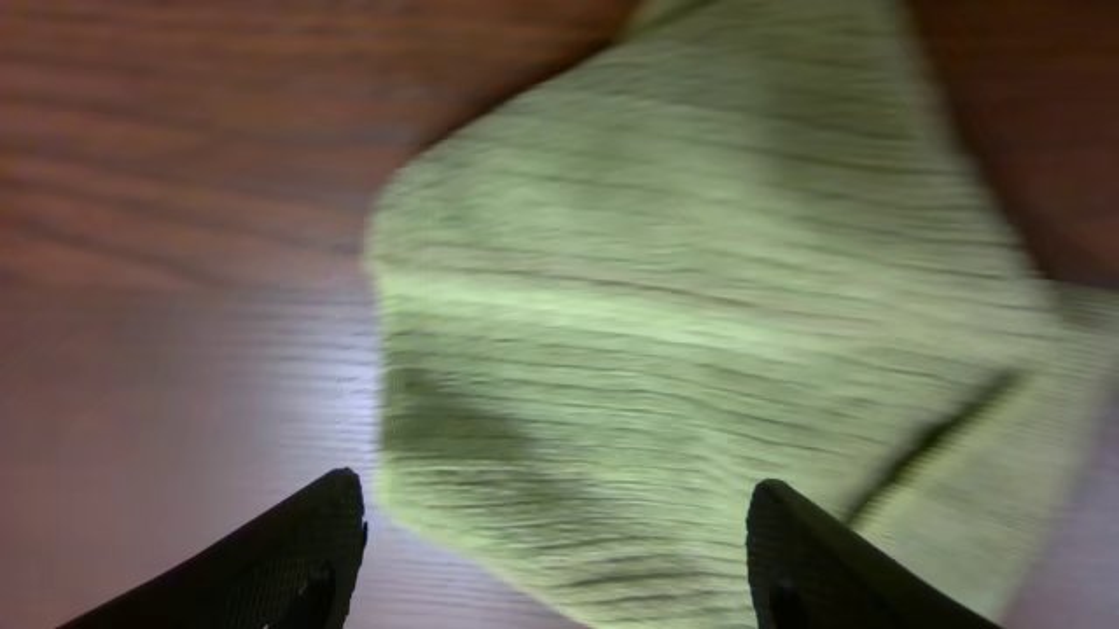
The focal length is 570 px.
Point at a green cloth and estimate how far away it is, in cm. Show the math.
Pixel: (708, 290)
Edges: (382, 327), (1106, 298)
Apparent span = sqrt((1106 - 382)^2 + (327 - 298)^2) = 725 px
Physical span: about 24.9 cm
Depth = focal length * physical span / apparent span = 570 * 24.9 / 725 = 19.6 cm
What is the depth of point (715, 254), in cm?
19.1
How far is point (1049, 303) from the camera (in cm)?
19.2
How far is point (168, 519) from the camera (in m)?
0.230
